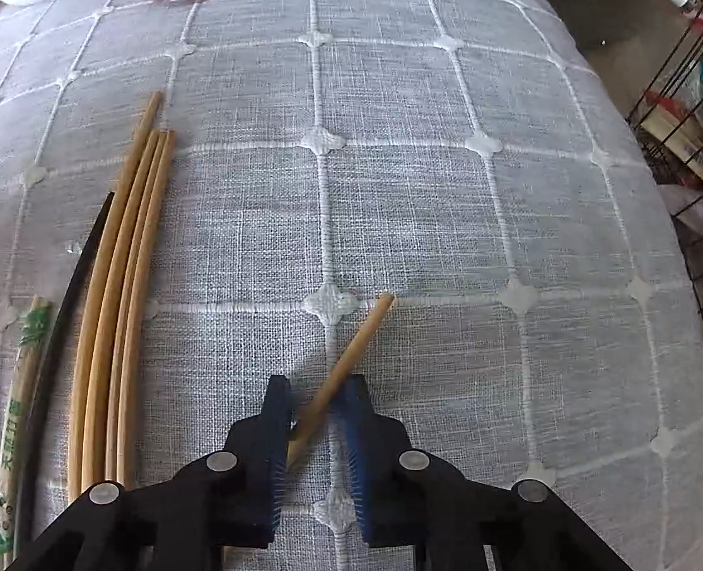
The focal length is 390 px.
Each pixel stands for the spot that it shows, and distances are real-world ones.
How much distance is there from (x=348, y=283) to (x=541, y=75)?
167 mm

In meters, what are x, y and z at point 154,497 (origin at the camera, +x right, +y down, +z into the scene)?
(-0.039, 0.044, 0.064)

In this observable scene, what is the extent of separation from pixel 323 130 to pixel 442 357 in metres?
0.10

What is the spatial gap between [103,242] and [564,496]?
0.20 meters

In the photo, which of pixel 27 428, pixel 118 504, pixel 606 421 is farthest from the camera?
pixel 606 421

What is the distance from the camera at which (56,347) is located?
117 millimetres

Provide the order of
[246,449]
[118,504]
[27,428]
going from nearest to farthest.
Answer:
[118,504], [246,449], [27,428]

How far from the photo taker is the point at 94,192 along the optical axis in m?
0.14

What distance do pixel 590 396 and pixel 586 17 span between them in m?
0.80

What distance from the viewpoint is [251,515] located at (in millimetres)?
66

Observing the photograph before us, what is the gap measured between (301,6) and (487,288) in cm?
18.4

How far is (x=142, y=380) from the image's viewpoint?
0.391ft

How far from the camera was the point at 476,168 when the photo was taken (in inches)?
6.13

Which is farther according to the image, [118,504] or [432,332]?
[432,332]

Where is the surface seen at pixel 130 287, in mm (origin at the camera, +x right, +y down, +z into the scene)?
(-79, 1, 124)

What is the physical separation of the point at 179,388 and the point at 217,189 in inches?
3.06

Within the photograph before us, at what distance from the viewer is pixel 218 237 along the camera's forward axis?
0.453 feet

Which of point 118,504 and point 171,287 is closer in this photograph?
point 118,504

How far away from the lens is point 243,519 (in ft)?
0.21

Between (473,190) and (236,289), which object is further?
(473,190)

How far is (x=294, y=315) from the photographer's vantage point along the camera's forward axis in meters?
0.13

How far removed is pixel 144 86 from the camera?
0.515ft

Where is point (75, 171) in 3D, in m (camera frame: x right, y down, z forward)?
(-0.126, -0.054, 0.141)
